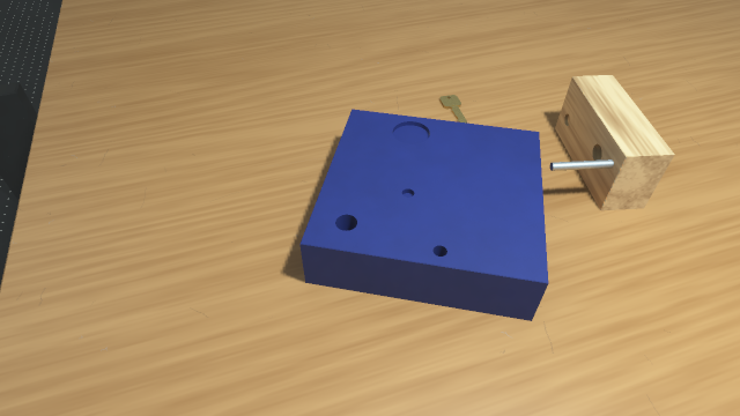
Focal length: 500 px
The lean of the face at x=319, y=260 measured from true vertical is 0 degrees.
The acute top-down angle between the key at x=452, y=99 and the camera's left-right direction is 77 degrees.
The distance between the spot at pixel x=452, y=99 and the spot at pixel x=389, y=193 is 20.1 cm.
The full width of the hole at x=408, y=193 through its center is 0.9 cm.
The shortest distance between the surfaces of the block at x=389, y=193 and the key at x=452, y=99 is 5.5 cm.
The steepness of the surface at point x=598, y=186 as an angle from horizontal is 90 degrees.
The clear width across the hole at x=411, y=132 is 3.1 cm.
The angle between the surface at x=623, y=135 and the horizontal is 0 degrees.
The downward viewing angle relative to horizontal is 46 degrees.
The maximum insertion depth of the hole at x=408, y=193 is 0.4 cm.
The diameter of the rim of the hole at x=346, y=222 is 1.5 cm.
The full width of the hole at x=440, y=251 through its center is 0.9 cm.
